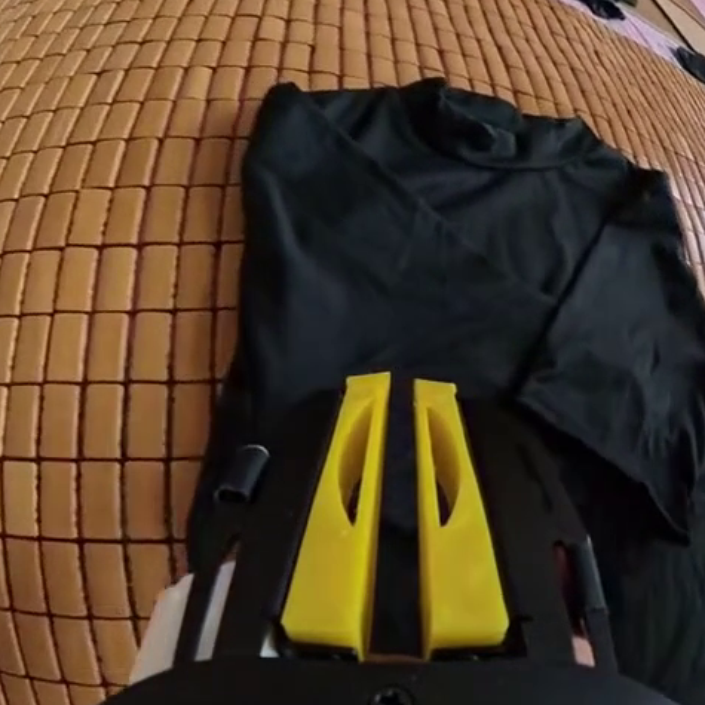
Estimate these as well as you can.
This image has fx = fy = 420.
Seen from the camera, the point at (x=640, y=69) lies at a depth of 52.0cm.
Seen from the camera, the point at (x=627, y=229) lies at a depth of 36.6cm.
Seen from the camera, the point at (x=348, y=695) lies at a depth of 4.4cm.
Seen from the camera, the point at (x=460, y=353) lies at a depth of 28.6cm.
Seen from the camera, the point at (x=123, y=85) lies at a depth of 30.2cm.
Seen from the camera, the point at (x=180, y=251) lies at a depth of 27.1cm.
